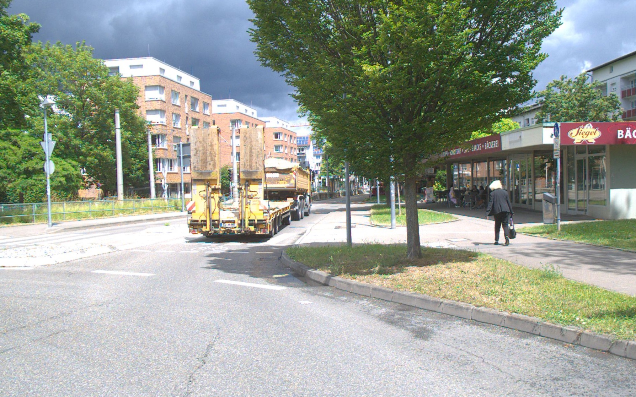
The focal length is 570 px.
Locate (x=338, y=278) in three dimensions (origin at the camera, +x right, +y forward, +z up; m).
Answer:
(0.35, 9.81, -1.30)

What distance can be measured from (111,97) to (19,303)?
43.4 m

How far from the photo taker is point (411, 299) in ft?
26.4

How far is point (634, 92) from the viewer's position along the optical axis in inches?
2994

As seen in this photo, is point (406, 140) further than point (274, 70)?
No

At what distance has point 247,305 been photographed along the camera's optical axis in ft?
27.6

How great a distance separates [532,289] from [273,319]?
11.8 feet

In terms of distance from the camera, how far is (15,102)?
25706 millimetres

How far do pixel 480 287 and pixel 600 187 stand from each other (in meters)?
19.0

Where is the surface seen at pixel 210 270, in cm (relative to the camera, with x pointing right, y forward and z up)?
(-225, 1208, -144)

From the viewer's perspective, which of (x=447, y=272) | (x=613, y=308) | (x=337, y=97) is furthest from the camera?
(x=337, y=97)

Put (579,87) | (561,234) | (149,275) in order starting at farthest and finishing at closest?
(579,87), (561,234), (149,275)

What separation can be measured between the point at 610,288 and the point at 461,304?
2352 mm

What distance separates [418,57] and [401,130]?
1660 millimetres

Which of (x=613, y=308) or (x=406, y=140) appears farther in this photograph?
(x=406, y=140)

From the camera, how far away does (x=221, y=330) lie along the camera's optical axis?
6903 millimetres

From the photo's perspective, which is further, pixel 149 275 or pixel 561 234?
pixel 561 234

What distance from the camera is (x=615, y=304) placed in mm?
6710

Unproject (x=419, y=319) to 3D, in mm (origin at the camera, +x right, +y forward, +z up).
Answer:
(1280, 7222, -1459)

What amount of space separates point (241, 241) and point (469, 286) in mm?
11311

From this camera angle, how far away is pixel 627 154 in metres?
20.7

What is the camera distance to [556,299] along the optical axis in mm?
7224

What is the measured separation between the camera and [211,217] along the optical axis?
17.7 m
